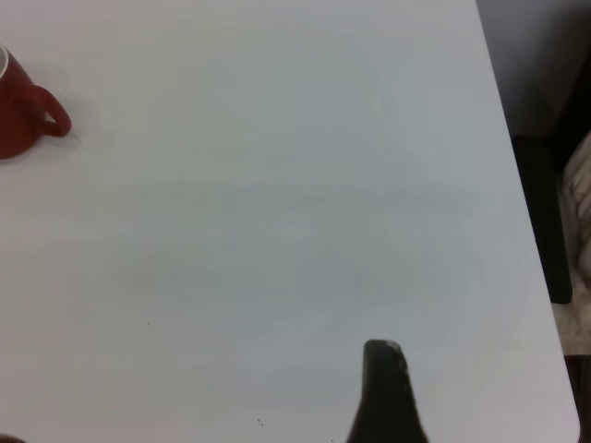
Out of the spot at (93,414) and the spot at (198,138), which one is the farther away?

the spot at (198,138)

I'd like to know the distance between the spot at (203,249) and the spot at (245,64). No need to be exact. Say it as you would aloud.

nine inches

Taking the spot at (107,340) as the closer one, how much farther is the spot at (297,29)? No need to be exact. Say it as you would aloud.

seven inches

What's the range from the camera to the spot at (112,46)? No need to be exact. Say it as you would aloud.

twenty-five inches

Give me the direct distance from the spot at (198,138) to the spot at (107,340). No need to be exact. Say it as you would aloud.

nine inches

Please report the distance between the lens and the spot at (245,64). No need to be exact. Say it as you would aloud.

twenty-five inches

